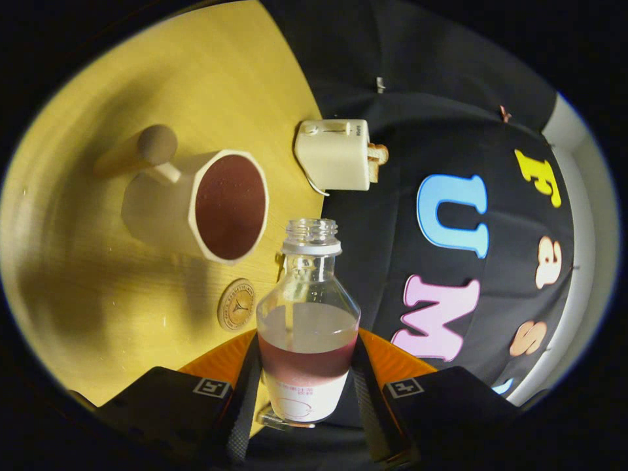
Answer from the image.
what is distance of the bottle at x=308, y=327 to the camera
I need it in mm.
97 mm

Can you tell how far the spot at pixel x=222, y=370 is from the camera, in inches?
3.1 in

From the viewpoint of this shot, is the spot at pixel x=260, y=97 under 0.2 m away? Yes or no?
No

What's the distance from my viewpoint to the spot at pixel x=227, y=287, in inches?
11.2 in

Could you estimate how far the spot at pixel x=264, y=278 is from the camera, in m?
0.381 m

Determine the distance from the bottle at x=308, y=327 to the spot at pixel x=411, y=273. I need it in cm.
62.8 cm

